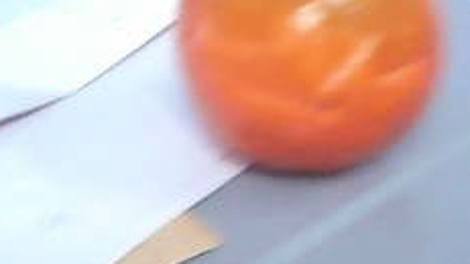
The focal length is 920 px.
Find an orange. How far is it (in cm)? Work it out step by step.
Pixel: (306, 37)
Opposite edges: (178, 35), (440, 35)
Apparent span = 440 − 178 = 262 px
Real span ≈ 7.1 cm
Depth = focal length × real span ÷ apparent span = 920 × 7.1 ÷ 262 = 24.9 cm
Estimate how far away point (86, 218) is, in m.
0.244
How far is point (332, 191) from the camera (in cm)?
26.0
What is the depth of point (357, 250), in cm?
23.8
